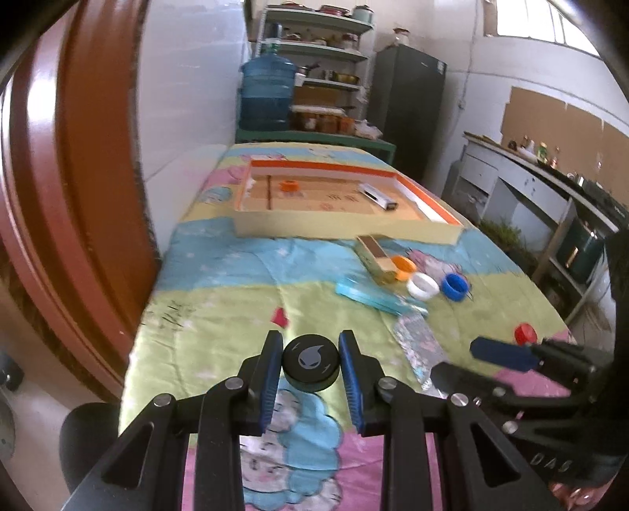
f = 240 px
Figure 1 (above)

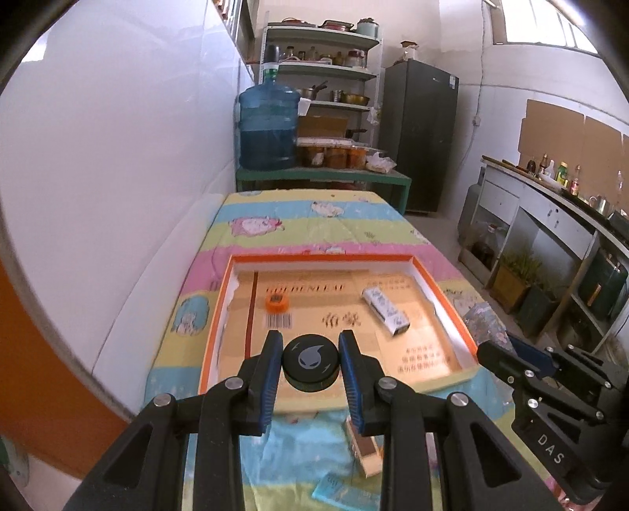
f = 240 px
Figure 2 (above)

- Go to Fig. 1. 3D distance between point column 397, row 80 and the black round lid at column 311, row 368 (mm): 2327
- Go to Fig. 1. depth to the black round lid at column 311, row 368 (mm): 105
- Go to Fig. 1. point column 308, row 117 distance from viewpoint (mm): 1008
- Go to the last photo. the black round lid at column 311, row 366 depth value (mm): 106
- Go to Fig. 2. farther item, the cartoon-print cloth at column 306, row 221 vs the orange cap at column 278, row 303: cartoon-print cloth
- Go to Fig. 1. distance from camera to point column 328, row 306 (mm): 192
